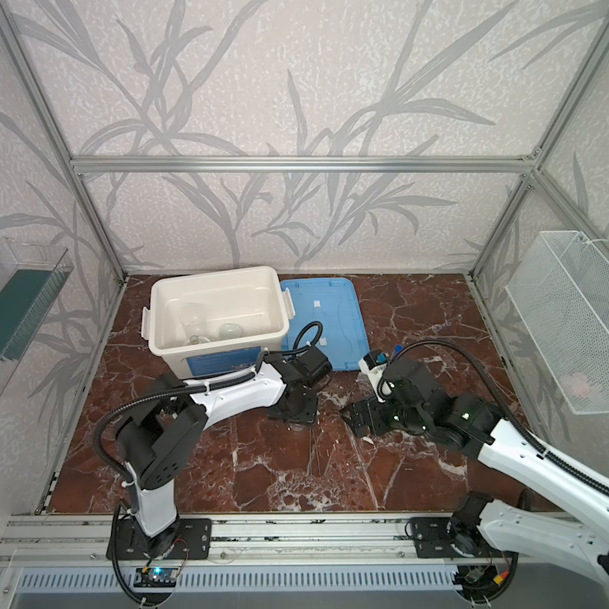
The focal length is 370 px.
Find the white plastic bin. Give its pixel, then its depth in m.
(213, 322), 1.127 m
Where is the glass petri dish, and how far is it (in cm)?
(231, 331), 106.9 cm
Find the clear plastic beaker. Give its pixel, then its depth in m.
(191, 317), 1.018 m
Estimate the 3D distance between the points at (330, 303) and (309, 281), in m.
0.109
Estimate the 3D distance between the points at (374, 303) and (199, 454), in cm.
66.4
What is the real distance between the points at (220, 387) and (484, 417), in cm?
38.2
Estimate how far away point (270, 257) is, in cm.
122.9
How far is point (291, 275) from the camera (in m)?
1.240
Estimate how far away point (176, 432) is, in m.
0.466
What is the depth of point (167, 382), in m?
0.501
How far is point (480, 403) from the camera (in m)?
0.543
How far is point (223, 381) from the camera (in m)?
0.550
